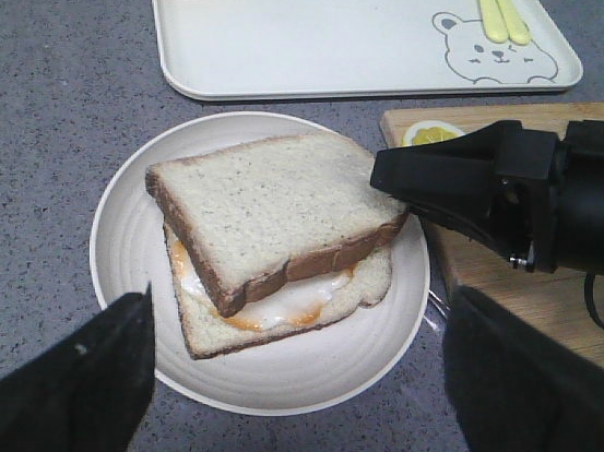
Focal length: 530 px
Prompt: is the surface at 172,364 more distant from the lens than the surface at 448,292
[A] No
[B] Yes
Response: [A] No

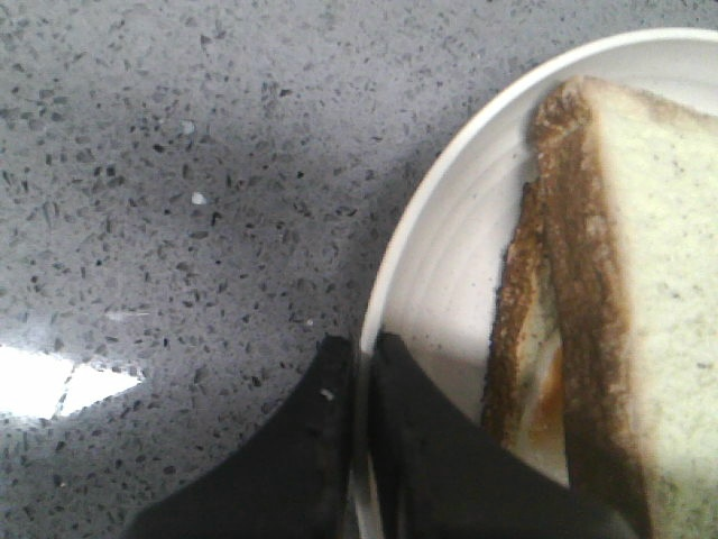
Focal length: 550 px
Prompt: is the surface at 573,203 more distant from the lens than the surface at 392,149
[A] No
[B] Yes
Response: [A] No

